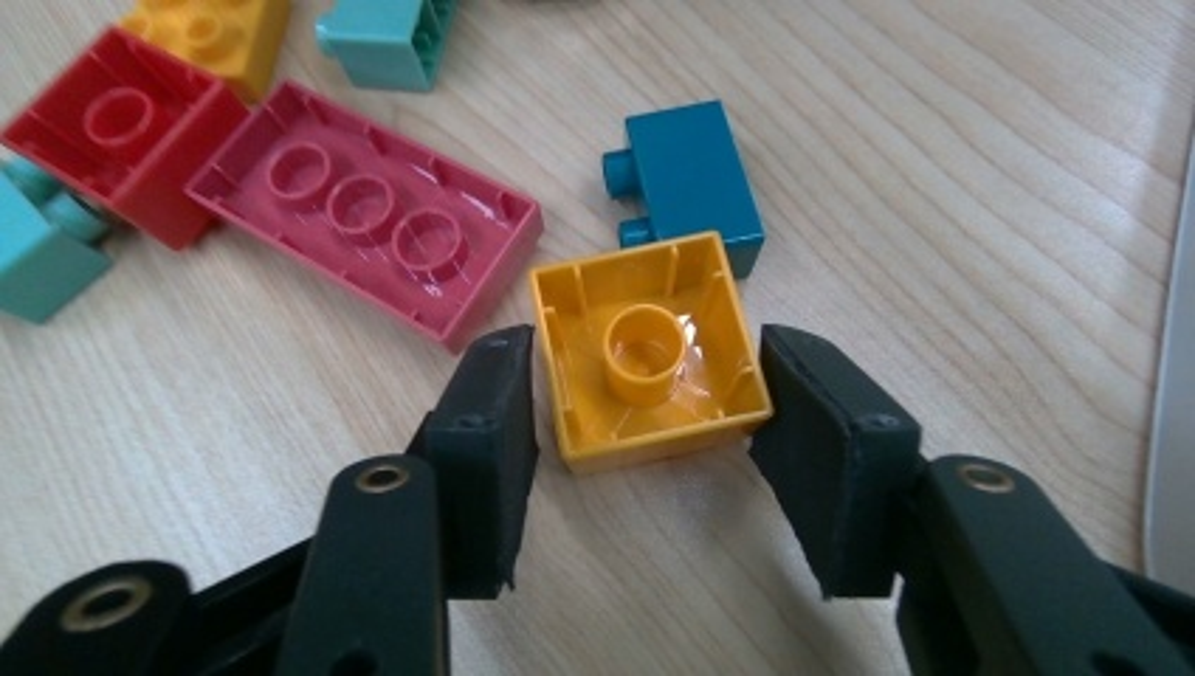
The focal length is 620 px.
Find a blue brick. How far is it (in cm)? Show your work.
Position in the image: (384, 35)
Opposite edges: (319, 45), (443, 45)
Size in the image = 443 - 319 = 124 px
Physical size ~ 2.7 cm
Distance from the camera = focal length * physical size / size in the image = 620 * 2.7 / 124 = 13.5 cm
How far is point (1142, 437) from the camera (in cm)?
10.7
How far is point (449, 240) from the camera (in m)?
0.119
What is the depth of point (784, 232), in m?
0.124
